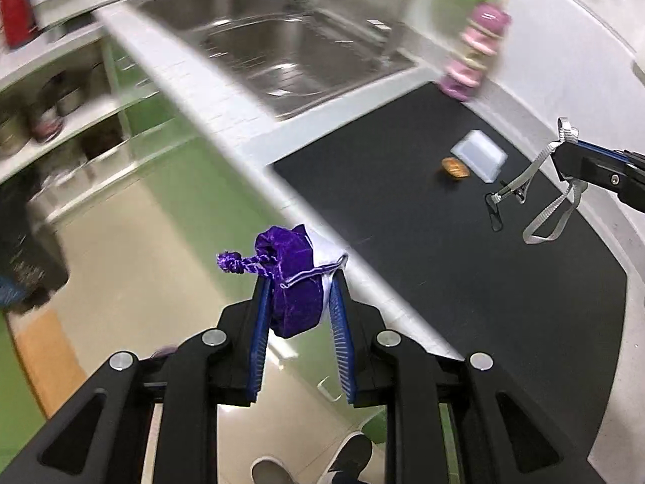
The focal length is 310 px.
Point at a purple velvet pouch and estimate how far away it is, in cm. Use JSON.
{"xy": [282, 259], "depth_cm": 11.2}
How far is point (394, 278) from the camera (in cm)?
30.3
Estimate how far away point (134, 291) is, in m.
1.023
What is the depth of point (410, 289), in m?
0.299
